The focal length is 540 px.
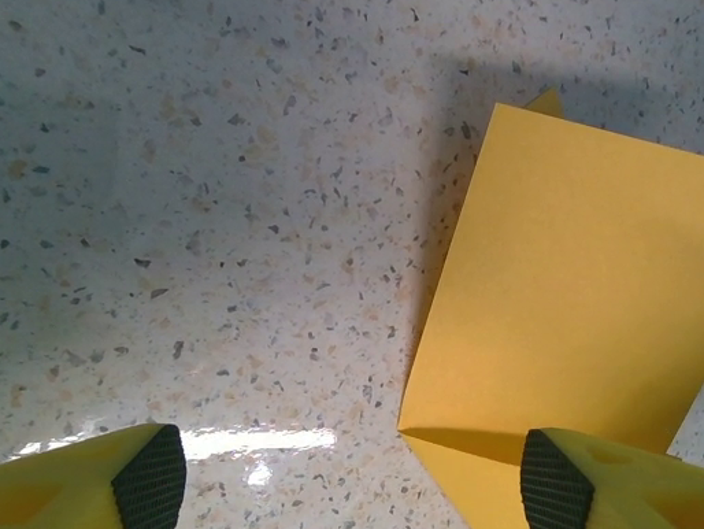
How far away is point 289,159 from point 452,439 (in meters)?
0.097

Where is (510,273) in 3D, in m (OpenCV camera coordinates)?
(0.044, 0.002, 0.148)

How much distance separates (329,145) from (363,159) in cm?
1.0

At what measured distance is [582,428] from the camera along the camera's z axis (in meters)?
0.165

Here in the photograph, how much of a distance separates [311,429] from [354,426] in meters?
0.013

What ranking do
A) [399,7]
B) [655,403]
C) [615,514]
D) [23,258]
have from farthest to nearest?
[655,403], [399,7], [23,258], [615,514]

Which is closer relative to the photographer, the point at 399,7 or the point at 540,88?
the point at 399,7

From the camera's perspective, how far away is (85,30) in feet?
0.333

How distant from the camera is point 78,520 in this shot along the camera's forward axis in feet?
0.202

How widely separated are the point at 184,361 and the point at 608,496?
0.299ft

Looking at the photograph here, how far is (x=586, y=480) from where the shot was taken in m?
0.071

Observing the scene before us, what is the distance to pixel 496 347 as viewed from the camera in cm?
15.5

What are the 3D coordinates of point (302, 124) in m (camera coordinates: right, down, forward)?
(-0.012, -0.034, 0.127)

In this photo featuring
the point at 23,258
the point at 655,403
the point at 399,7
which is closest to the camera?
the point at 23,258

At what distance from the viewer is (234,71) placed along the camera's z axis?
117 millimetres

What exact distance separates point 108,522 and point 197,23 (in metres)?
0.095

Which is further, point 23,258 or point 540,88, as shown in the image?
point 540,88

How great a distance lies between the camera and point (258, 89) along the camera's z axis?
12.0cm

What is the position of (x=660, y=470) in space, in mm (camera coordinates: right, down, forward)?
(42, 28, 73)

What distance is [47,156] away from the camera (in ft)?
0.336

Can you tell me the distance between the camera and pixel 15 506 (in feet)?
0.233

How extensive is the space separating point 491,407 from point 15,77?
0.145 m

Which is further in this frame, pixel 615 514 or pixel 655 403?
pixel 655 403
